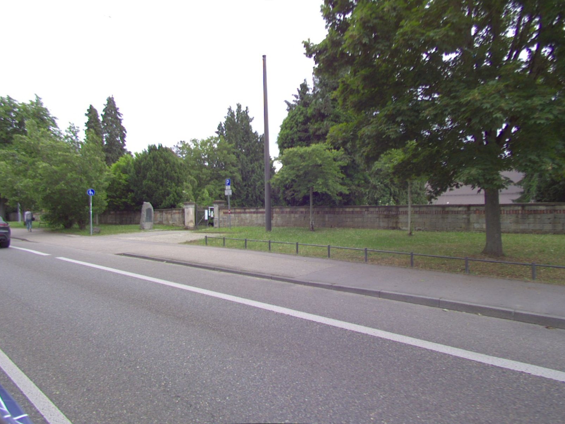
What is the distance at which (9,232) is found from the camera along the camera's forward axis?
13253 millimetres

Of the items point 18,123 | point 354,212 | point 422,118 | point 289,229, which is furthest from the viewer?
point 18,123

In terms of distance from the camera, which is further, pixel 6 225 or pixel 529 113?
pixel 6 225

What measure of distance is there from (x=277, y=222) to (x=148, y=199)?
1360 centimetres

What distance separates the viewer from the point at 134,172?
29.3m

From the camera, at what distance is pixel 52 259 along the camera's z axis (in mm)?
9889

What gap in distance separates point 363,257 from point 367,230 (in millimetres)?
6388

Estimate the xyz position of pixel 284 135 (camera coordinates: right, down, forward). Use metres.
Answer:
(0.14, -4.67, 22.16)

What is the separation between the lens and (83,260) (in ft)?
31.4

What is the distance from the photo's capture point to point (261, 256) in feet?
33.6

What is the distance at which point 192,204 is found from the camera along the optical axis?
27.8 metres

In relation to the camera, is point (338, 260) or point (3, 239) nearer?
point (338, 260)

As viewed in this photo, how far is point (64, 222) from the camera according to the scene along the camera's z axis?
2624 centimetres

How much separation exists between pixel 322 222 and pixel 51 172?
57.8ft

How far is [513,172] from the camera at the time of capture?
23.9 feet

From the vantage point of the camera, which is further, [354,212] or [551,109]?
[354,212]

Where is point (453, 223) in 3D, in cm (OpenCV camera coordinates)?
(796, 51, 1674)

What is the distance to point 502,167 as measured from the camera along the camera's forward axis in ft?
23.9

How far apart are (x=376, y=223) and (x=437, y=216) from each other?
9.89ft

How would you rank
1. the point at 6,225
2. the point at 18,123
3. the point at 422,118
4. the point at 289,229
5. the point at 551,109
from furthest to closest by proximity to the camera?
1. the point at 18,123
2. the point at 289,229
3. the point at 6,225
4. the point at 422,118
5. the point at 551,109

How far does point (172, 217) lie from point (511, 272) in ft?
83.3

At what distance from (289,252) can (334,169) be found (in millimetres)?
7137

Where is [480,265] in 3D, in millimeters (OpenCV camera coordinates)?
(4613, 1220, 8379)
